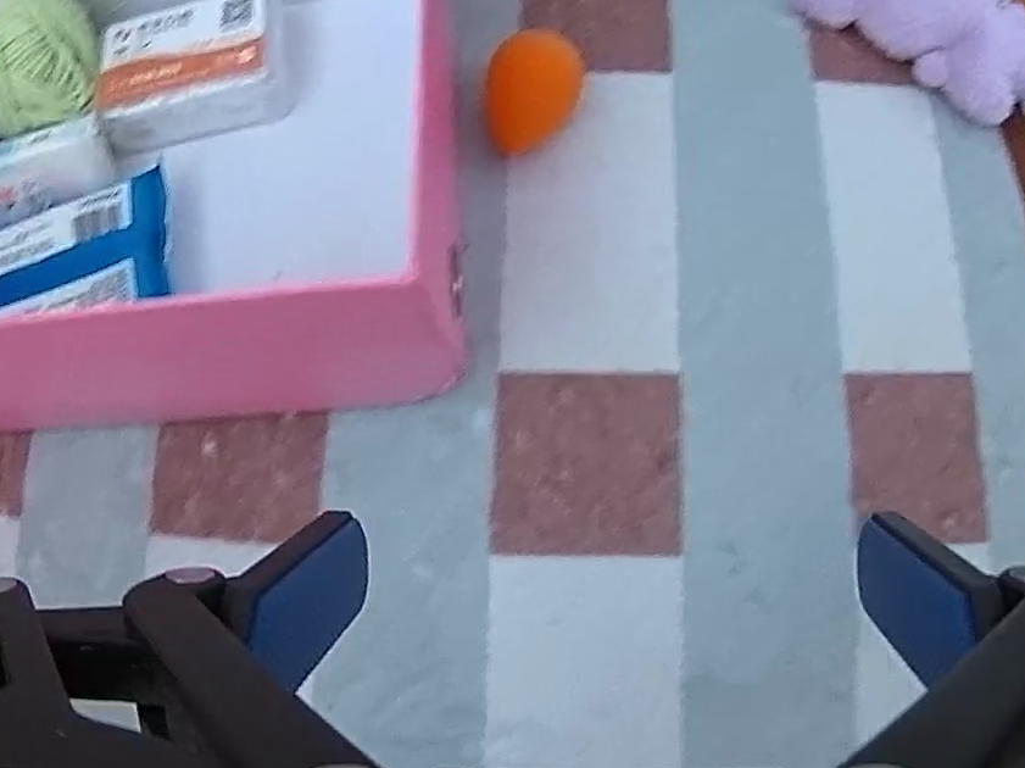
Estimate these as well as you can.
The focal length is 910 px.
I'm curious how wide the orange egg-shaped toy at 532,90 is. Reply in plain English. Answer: The estimated width of the orange egg-shaped toy at 532,90 is 40mm.
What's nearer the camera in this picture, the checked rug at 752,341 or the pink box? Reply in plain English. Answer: In the depth comparison of the checked rug and the pink box, the closer one is the pink box.
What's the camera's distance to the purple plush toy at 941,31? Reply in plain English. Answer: The purple plush toy at 941,31 appears at a camera distance of 372mm.
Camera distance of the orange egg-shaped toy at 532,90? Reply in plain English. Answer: The orange egg-shaped toy at 532,90 appears at a camera distance of 351mm.
